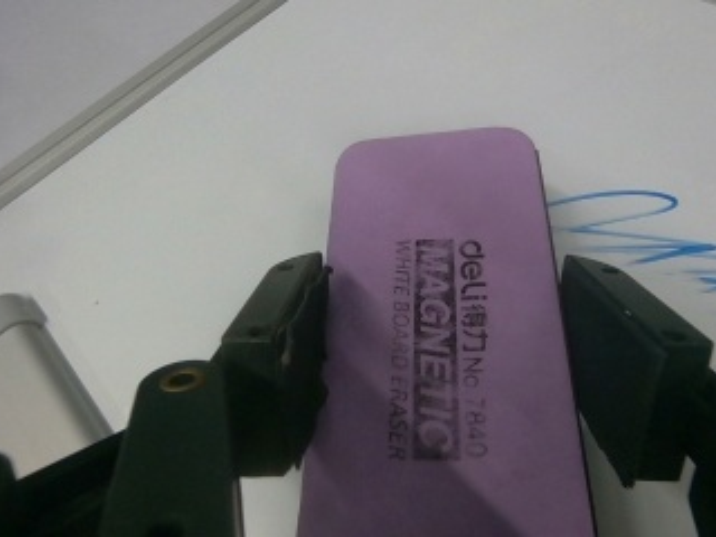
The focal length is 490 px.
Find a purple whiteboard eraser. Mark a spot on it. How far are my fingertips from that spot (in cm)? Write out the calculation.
Where the fingertips would meet: at (431, 296), depth ~ 11.2 cm
Purple whiteboard eraser: at (444, 457), depth ~ 7.6 cm
Forward = object depth - fingertip depth = 7.6 - 11.2 = -3.6 cm
Right of the fingertips ~ -0.1 cm
Down from the fingertips ~ 2.3 cm
Distance = sqrt(forward**2 + right**2 + down**2) = sqrt((-3.6)**2 + (-0.1)**2 + 2.3**2) = 4.3 cm
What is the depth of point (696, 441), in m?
0.066
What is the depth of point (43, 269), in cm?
16.2
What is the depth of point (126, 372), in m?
0.138
